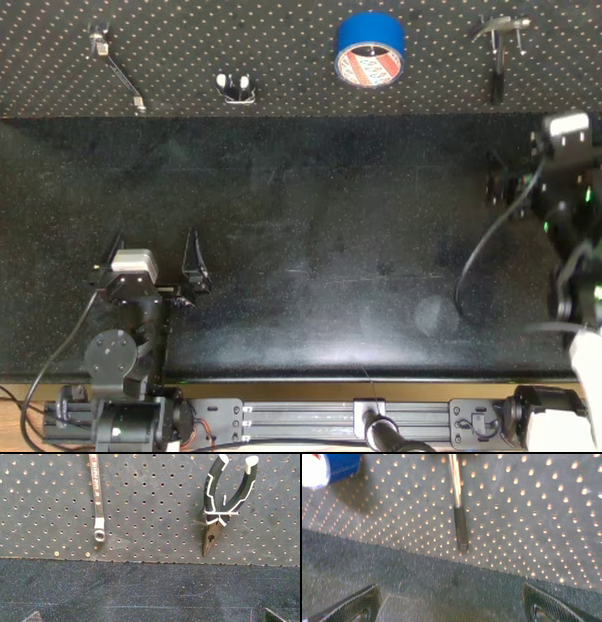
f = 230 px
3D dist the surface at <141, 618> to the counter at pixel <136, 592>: 4.7 cm.
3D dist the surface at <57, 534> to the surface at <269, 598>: 33.1 cm.
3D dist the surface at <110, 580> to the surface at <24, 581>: 12.7 cm.
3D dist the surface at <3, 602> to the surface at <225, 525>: 31.8 cm.
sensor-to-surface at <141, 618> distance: 27.9 cm.
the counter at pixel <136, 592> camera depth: 32.0 cm.
